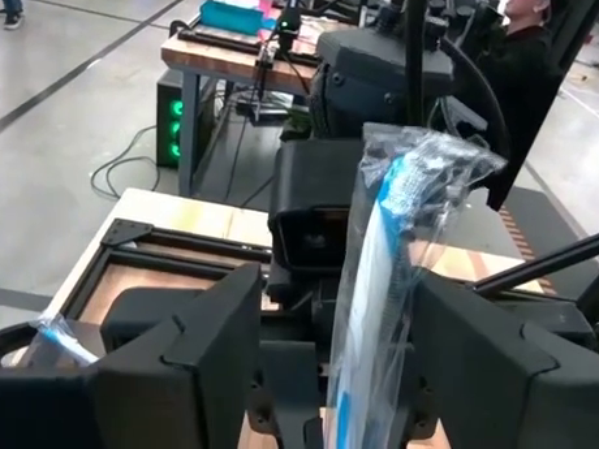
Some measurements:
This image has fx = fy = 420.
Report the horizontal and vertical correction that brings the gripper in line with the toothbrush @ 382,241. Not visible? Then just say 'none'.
Right 0.009 metres; up 0.018 metres
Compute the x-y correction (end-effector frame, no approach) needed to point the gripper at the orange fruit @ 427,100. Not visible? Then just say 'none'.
none
